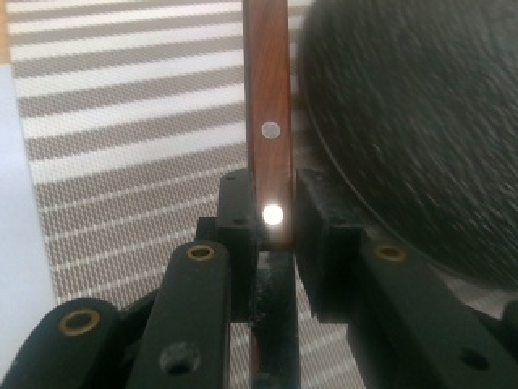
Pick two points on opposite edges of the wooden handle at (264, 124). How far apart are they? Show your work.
Real size ≈ 1.3 cm
Opposite edges: (248, 125), (290, 123)
Size in the image = sqrt((290 - 248)^2 + (125 - 123)^2) = 42 px
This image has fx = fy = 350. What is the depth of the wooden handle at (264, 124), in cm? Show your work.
Distance from the camera = focal length * real size / size in the image = 350 * 1.3 / 42 = 10.8 cm
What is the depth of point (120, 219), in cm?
15.3
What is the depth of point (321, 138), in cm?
15.7
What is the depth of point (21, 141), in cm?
15.6
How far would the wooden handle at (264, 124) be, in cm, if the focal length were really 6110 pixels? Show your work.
Distance from the camera = focal length * real size / size in the image = 6110 * 1.3 / 42 = 189.1 cm
